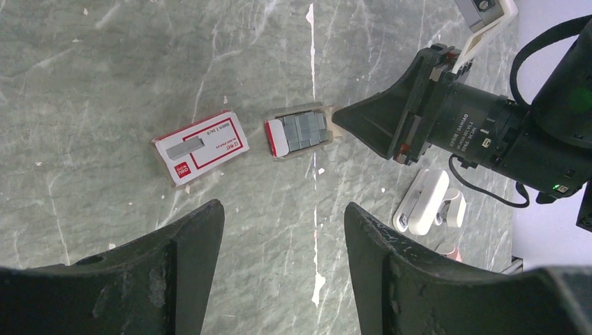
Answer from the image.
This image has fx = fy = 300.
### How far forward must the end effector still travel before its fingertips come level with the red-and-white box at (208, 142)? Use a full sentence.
Counting only the direction the gripper points, the red-and-white box is ahead of the jaw tips by 8.5 centimeters.

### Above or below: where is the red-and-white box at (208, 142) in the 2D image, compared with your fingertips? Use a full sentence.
In the 2D image, the red-and-white box at (208, 142) is above the fingertips.

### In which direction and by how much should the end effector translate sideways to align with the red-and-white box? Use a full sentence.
The lateral shift required before the jaws line up with the red-and-white box is 6.3 centimeters left.

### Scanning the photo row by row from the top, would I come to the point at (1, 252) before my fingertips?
No.

